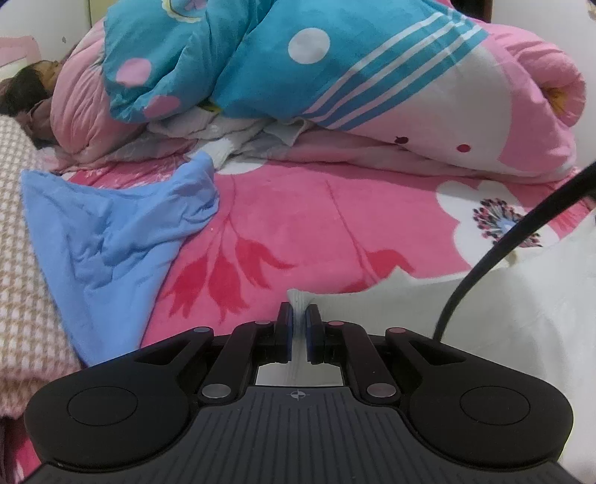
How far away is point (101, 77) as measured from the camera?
13.21 inches

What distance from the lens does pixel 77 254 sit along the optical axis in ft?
0.671

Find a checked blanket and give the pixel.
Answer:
[22,279]

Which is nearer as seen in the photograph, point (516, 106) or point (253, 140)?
point (516, 106)

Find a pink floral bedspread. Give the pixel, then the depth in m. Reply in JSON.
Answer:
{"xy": [298, 223], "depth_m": 0.338}

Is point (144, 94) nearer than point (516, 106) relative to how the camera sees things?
No

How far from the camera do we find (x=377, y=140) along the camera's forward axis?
0.395m

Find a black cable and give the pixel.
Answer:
(484, 261)

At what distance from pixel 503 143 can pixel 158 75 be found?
526 millimetres

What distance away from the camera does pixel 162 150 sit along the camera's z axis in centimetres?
46.3

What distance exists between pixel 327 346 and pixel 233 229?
0.256 metres

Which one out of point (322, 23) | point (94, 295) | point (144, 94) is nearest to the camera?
point (94, 295)

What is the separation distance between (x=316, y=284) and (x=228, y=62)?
358 mm

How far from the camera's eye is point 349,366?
7.4 centimetres

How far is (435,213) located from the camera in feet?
1.154

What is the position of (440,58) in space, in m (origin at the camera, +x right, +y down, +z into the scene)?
(0.170, -0.229, 0.246)

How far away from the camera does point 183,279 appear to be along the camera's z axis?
27.9cm

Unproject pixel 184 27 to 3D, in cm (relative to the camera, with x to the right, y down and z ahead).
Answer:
(-17.3, -33.2, 29.2)

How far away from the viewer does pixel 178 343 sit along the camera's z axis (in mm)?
85

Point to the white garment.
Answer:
[503,317]

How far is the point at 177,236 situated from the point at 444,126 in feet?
1.205

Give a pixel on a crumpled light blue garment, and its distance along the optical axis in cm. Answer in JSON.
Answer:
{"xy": [112, 238], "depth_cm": 25.4}
